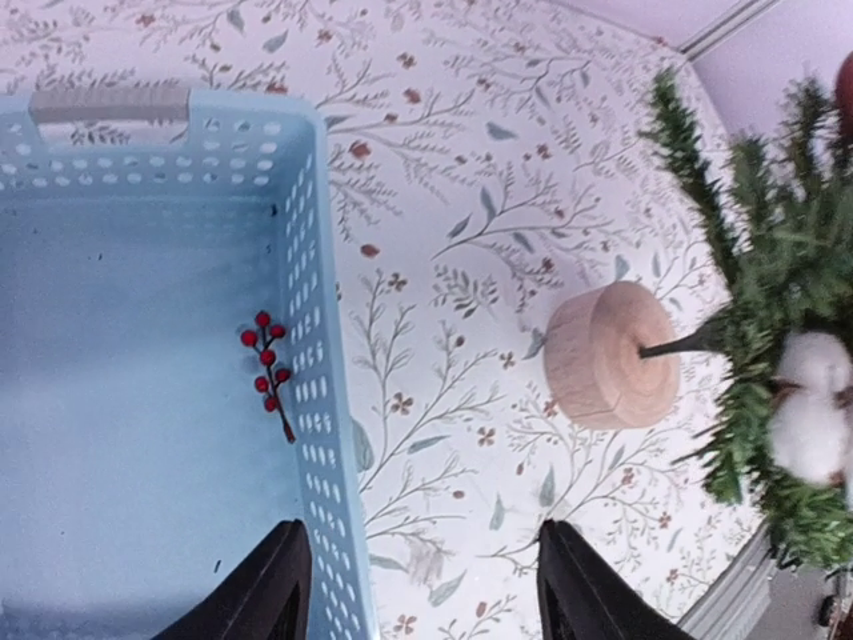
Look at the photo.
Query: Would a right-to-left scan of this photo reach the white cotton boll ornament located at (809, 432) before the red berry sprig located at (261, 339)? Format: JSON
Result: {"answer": "yes"}
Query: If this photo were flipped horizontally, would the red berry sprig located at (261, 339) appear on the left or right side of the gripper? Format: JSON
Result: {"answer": "right"}
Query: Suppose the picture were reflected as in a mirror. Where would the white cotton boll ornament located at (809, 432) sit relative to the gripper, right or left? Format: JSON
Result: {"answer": "left"}
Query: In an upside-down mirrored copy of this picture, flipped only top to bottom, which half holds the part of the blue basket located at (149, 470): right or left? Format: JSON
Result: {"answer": "left"}
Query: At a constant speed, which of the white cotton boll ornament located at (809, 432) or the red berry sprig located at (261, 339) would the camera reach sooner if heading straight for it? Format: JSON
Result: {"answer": "the white cotton boll ornament"}
